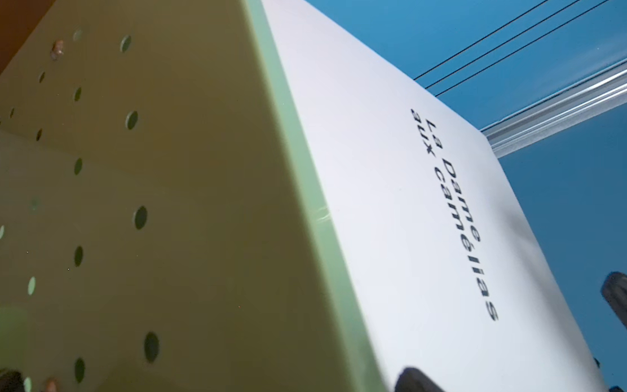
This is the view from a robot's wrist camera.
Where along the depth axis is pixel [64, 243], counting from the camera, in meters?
It's 0.11 metres away.
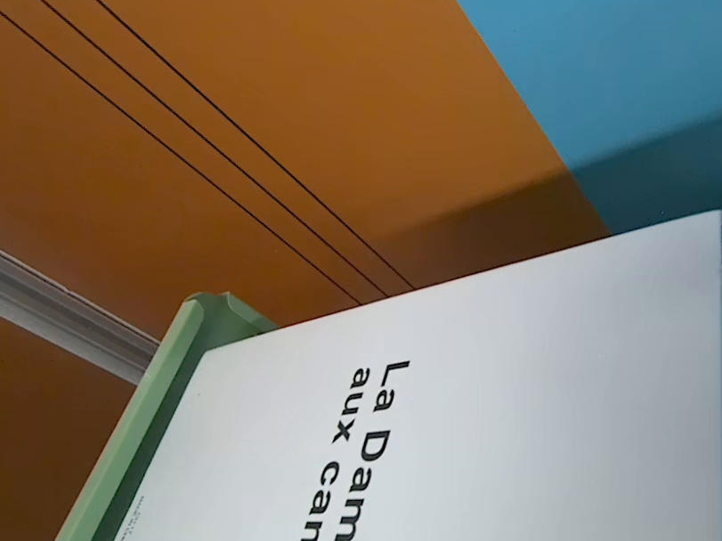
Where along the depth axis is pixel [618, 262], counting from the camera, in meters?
It's 0.19 metres away.
